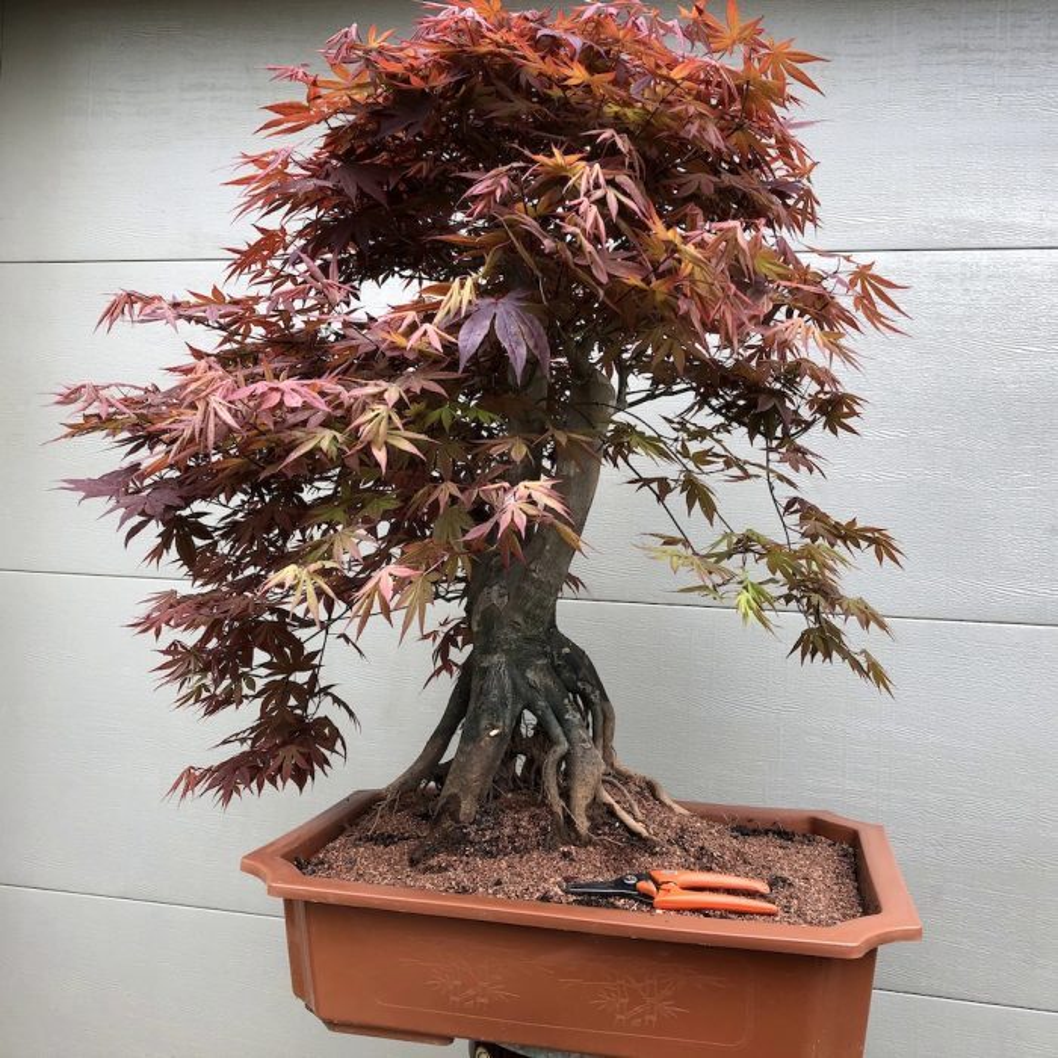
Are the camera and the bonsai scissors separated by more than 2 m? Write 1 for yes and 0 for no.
0

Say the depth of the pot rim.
1.43 m.

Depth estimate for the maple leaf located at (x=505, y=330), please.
1.39 m.

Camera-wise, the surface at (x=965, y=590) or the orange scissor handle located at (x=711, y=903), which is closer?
The orange scissor handle located at (x=711, y=903).

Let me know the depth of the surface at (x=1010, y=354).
2.03 m.

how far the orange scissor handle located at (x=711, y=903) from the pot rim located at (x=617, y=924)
0.10 m.

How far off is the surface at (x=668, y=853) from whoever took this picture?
1.64 m.

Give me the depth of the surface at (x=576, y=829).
1.64 m.

